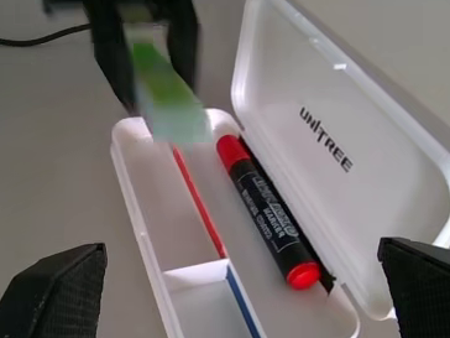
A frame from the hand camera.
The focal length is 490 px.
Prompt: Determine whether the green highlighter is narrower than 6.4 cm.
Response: yes

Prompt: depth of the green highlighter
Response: 22.2 cm

